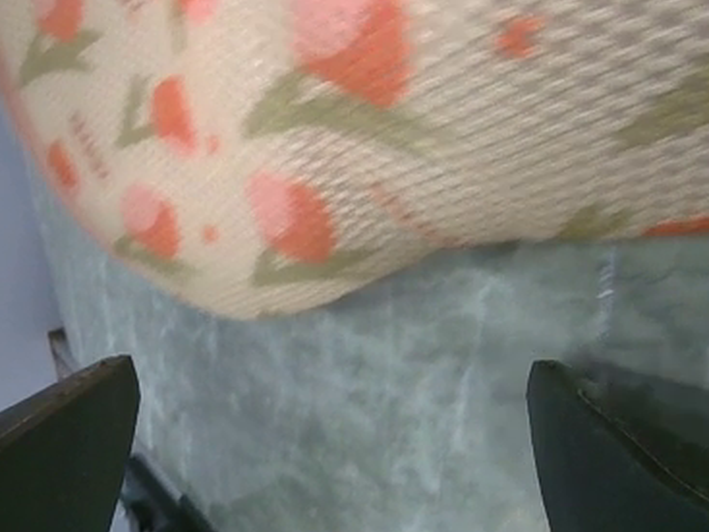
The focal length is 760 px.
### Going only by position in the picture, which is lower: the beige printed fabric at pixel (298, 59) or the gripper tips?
The gripper tips

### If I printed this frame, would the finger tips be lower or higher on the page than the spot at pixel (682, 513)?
Higher

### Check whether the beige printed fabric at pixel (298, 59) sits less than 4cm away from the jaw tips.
No

